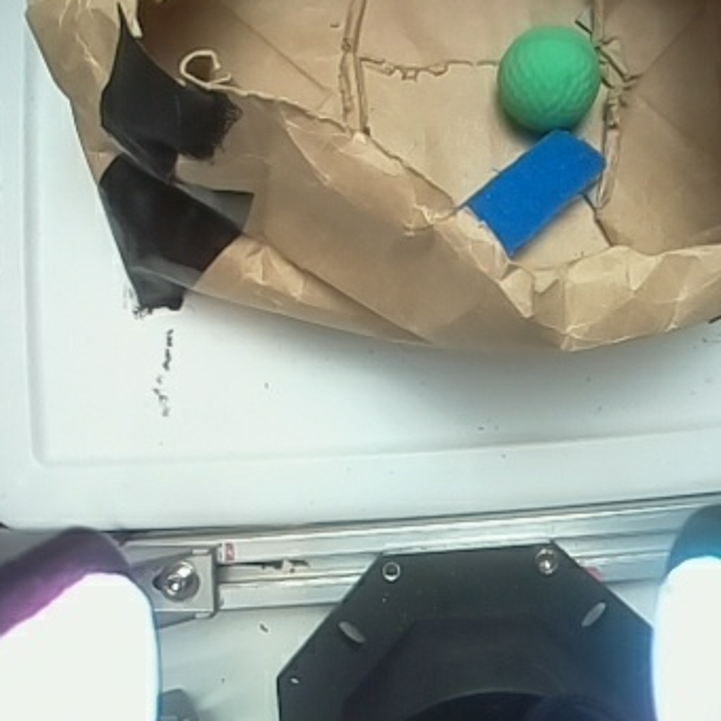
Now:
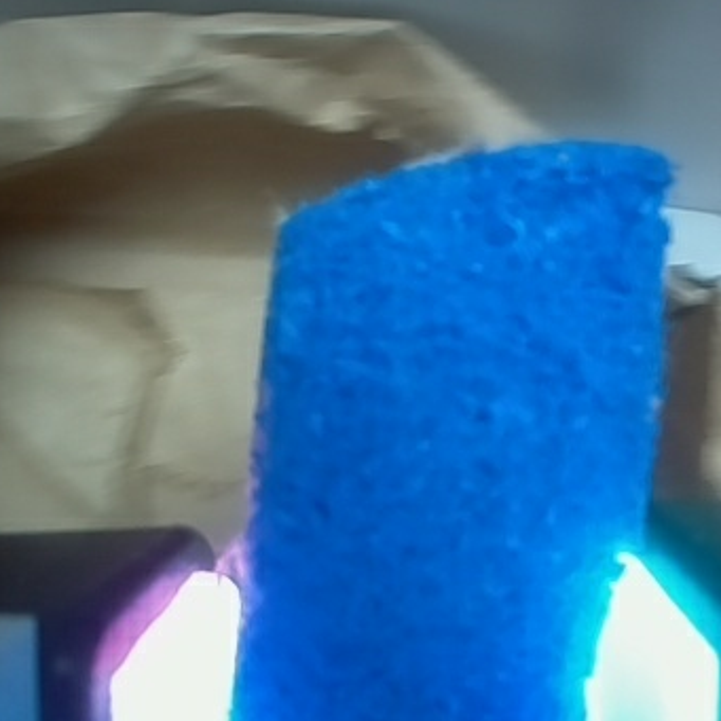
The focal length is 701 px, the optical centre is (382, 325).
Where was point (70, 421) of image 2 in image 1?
[306, 30]
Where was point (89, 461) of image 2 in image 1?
[321, 55]
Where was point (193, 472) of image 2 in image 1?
[393, 59]
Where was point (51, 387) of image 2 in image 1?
[291, 9]
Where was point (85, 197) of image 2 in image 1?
out of view
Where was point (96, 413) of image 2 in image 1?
[322, 23]
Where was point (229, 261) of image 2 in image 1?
out of view
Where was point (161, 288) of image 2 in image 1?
out of view
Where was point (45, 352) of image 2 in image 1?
out of view
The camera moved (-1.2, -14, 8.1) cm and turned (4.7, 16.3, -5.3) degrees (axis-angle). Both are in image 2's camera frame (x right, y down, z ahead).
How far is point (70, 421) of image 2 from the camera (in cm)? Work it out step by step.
In image 1: (306, 30)
Lens distortion: small
With the camera's turn undone = (306, 30) rotated by (-4.7, -16.3, 5.3) degrees = (125, 63)
Shift in y = 63 - 421 = -358 px
Pixels from centre = 63 - 325 = -262 px
Depth = (focal length * move down - pixels from centre * move ahead) / shift = (701 * (-14) - (-262) * 8.1) / (-358) = (-9814 - (-2122.2)) / (-358) = -7691.8 / (-358) = 21.5 cm
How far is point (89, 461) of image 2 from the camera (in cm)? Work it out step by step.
In image 1: (321, 55)
Lens distortion: small
With the camera's turn undone = (321, 55) rotated by (-4.7, -16.3, 5.3) degrees = (139, 91)
Shift in y = 91 - 461 = -370 px
Pixels from centre = 91 - 325 = -234 px
Depth = (focal length * move down - pixels from centre * move ahead) / shift = (701 * (-14) - (-234) * 8.1) / (-370) = (-9814 - (-1895.4)) / (-370) = -7918.6 / (-370) = 21.4 cm
